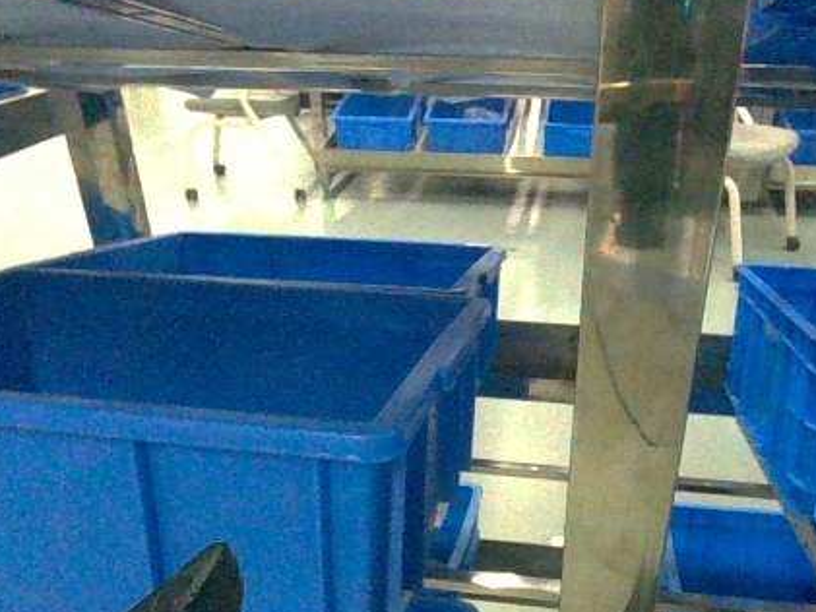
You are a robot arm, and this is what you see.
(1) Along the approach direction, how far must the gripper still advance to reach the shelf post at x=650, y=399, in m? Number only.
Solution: 0.148
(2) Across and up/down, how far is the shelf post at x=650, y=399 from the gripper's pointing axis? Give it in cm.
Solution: right: 4.2; down: 6.4
